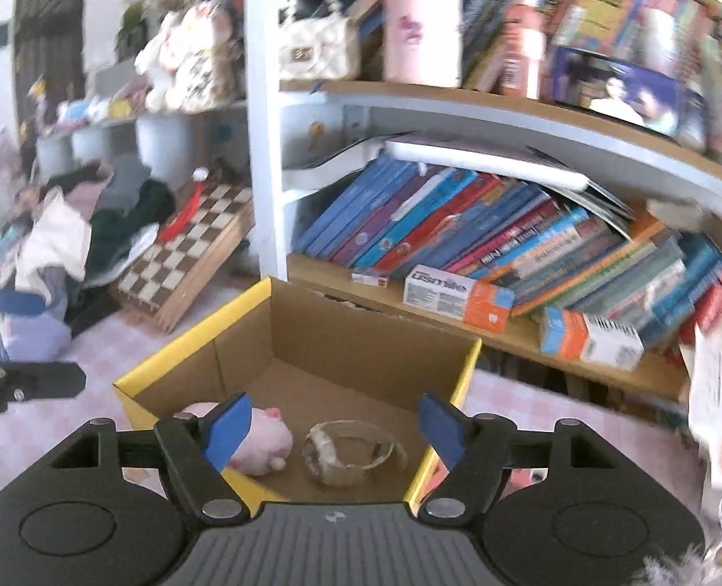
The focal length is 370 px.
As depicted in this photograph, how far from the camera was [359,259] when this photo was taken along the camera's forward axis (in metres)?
0.592

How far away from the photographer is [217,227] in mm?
552

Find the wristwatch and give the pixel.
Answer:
(346, 453)

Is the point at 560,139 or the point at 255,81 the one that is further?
the point at 560,139

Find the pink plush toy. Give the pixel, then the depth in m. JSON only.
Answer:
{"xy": [262, 440], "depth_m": 0.301}

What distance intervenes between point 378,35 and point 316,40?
8.7 centimetres

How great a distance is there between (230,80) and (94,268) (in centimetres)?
38.0

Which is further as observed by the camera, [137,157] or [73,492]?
[137,157]

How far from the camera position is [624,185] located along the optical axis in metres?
0.480

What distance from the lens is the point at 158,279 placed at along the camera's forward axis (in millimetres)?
507

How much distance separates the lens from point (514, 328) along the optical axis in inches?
19.07

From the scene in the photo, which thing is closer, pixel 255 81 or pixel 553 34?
pixel 553 34

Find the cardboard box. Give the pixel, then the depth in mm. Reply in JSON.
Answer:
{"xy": [366, 326], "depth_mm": 376}

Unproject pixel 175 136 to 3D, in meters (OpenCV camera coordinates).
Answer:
(-0.426, -0.373, 0.760)

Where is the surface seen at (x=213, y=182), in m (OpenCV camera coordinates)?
(-0.266, -0.204, 0.637)

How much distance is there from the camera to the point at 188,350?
32.0 centimetres

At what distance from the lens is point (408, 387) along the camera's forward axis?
0.386 metres

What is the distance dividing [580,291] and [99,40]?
1.618 m

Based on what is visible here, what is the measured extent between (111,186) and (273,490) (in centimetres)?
59.4

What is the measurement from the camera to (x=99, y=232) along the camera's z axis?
1.742 feet
